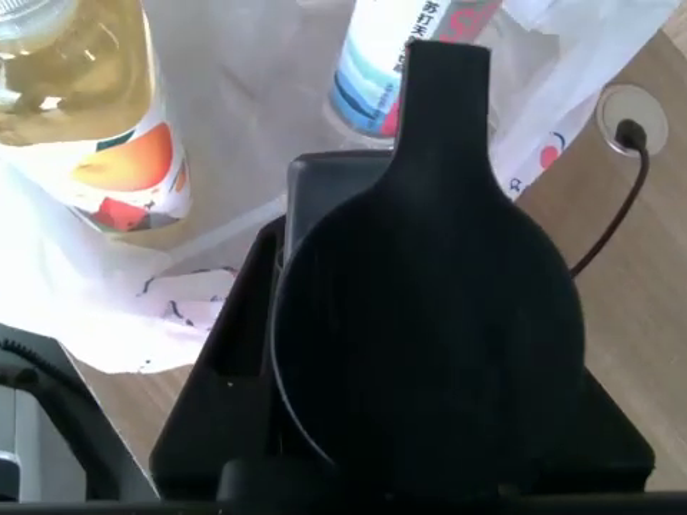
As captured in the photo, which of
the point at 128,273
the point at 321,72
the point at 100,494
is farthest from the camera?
the point at 100,494

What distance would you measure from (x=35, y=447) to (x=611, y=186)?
2.420ft

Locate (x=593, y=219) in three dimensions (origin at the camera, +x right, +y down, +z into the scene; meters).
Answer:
(0.171, -0.026, 0.327)

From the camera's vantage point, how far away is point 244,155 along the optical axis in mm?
289

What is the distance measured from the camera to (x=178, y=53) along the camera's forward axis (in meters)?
0.282

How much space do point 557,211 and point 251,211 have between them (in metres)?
0.206

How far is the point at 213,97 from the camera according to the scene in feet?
0.945

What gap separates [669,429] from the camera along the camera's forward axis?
12.22 inches

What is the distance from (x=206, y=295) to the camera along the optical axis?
0.778 feet

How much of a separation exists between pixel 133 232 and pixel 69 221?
0.042 metres

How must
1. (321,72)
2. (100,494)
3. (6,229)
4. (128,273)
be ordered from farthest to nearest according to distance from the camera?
(100,494), (321,72), (128,273), (6,229)

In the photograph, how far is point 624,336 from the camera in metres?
0.317

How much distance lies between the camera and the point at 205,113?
28.6 centimetres

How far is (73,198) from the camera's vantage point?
193mm

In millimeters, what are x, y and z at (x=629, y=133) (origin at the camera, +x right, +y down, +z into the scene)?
(205, -89, 342)

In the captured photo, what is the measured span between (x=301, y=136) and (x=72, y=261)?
15.2 centimetres

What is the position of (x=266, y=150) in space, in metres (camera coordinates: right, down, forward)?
(-0.049, -0.068, 0.292)

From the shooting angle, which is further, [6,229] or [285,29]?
[285,29]

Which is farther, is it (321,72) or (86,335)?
(321,72)

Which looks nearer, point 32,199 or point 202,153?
point 32,199

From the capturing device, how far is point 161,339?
0.726 feet

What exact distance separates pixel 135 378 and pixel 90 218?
3.61 inches

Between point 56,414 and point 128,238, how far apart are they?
550 mm
